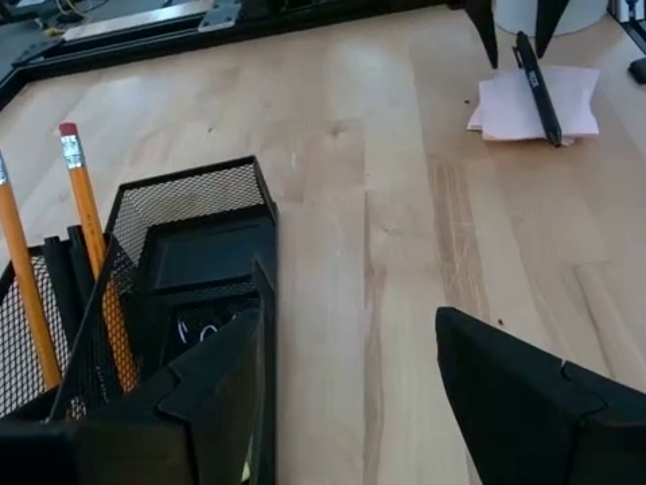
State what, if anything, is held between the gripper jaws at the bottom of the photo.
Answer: Nothing is held between the jaws, which are open with bare tabletop visible between them.
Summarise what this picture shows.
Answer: A light wooden tabletop holds a black mesh organizer with pencils on the left and a black pen on pale pink paper at the upper right, with open dark gripper jaws in the foreground and more dark gripper tips near the pen.
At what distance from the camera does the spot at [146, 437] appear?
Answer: Around 47 mm
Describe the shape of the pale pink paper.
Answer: Roughly square and flat
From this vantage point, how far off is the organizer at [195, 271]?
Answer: Around 303 mm
